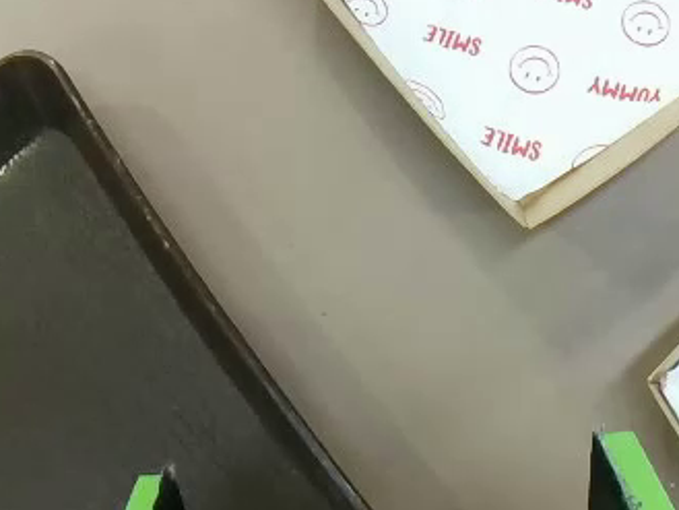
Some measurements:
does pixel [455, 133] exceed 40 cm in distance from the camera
no
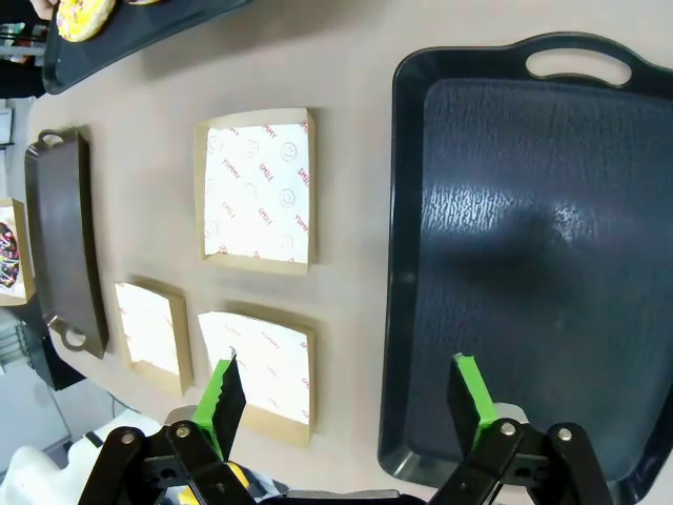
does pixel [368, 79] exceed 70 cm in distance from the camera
no
